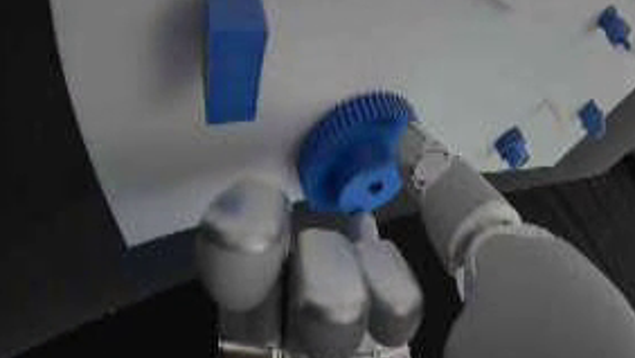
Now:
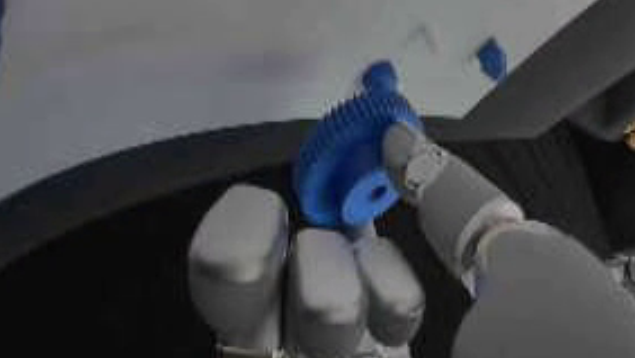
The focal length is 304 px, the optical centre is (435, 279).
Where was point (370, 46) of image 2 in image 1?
[509, 116]
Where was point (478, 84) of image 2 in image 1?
[573, 137]
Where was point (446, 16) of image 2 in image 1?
[565, 89]
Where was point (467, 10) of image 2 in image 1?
[580, 82]
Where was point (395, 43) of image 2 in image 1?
[524, 111]
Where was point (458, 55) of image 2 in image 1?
[565, 117]
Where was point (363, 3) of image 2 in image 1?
[515, 84]
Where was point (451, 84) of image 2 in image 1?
[554, 140]
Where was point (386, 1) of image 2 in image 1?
[530, 81]
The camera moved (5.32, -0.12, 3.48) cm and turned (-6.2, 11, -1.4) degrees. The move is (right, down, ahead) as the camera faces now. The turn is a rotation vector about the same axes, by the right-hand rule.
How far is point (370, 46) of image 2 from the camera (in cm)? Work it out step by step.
In image 1: (509, 116)
Lens distortion: too large to triangulate
Depth ~ 15.2 cm
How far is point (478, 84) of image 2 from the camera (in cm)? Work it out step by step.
In image 1: (573, 137)
Lens distortion: too large to triangulate
Depth ~ 26.7 cm
